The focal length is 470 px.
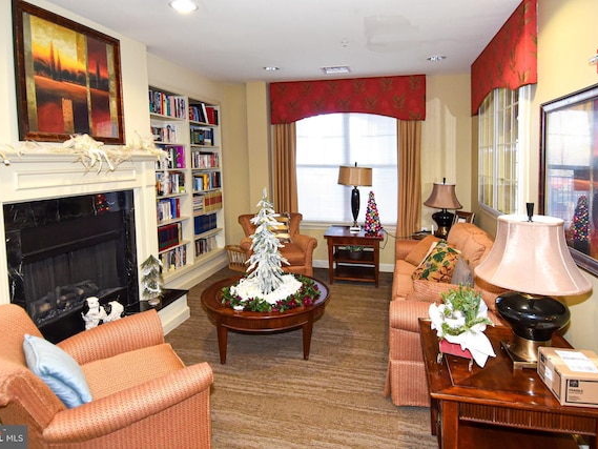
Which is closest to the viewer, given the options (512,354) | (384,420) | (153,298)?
(512,354)

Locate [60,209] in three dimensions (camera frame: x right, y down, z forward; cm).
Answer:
(-170, -10, 329)

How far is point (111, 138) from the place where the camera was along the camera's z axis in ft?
12.4

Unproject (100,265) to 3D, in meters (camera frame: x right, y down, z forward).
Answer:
(-1.66, 0.34, 3.87)

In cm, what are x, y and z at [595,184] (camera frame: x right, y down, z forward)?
(139, -19, 221)

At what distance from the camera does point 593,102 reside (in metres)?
2.24

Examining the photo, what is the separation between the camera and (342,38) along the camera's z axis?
406cm

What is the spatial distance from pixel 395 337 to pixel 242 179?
14.4ft

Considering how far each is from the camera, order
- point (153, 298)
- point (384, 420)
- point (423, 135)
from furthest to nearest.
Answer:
1. point (423, 135)
2. point (153, 298)
3. point (384, 420)

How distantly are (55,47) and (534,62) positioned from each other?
3226 mm

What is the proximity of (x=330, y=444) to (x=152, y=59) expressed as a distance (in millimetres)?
3917

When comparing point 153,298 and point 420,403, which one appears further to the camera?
point 153,298

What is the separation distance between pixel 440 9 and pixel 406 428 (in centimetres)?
281

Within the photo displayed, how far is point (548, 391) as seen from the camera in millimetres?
1810

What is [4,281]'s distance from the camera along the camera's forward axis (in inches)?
109

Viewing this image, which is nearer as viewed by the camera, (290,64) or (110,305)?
(110,305)

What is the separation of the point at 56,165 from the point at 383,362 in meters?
2.70

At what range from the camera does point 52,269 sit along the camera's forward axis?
3.36 m

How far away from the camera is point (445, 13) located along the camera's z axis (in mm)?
3421

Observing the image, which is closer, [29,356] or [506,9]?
[29,356]

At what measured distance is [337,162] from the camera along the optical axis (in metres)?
6.36

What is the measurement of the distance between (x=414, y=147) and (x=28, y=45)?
14.4 feet

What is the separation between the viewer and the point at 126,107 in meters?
3.97
